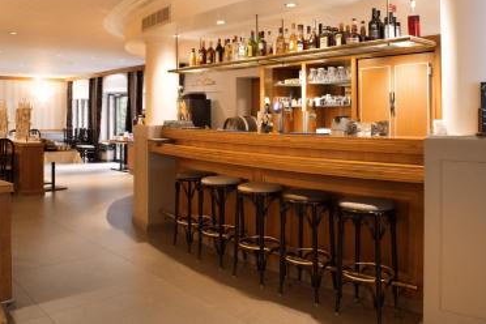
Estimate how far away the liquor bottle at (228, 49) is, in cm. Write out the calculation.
Opposite edges: (228, 38), (227, 61)
True span ≈ 27.4 cm
Apparent span = √((228 − 227)² + (61 − 38)²) = 23 px
Focal length ≈ 470 px
Distance from the camera = focal length × true span / apparent span = 470 × 27.4 / 23 = 559.9 cm
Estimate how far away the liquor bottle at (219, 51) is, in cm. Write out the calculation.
Opposite edges: (218, 39), (222, 61)
True span ≈ 28.1 cm
Apparent span = √((222 − 218)² + (61 − 39)²) = 22 px
Distance from the camera = focal length × true span / apparent span = 470 × 28.1 / 22 = 600.3 cm
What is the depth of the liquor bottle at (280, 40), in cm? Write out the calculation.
Opposite edges: (280, 27), (280, 53)
True span ≈ 28.4 cm
Apparent span = 53 − 27 = 26 px
Distance from the camera = focal length × true span / apparent span = 470 × 28.4 / 26 = 513.4 cm
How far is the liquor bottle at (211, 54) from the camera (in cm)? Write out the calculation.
Opposite edges: (211, 42), (211, 63)
True span ≈ 27.5 cm
Apparent span = 63 − 42 = 21 px
Distance from the camera = focal length × true span / apparent span = 470 × 27.5 / 21 = 615.5 cm
